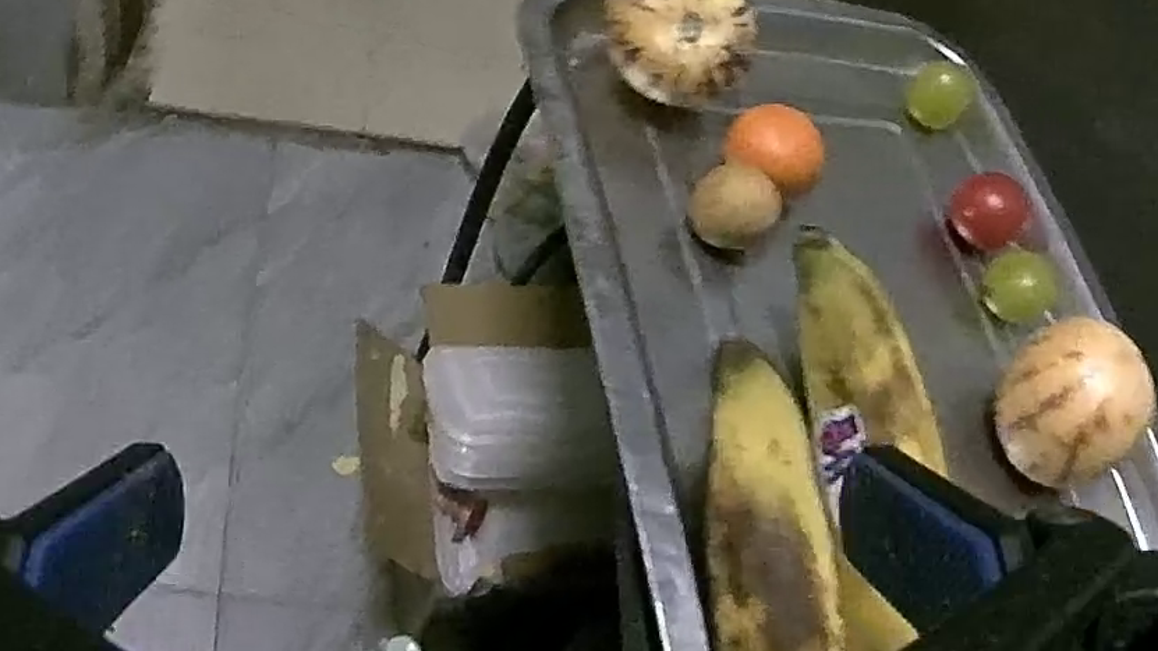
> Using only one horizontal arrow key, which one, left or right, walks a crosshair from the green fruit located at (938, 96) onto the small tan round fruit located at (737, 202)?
Left.
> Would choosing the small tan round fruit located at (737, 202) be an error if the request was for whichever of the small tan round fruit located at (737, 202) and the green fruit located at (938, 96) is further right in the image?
Yes.
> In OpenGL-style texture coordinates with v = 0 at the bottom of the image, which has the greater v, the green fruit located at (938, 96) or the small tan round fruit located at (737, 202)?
The green fruit.
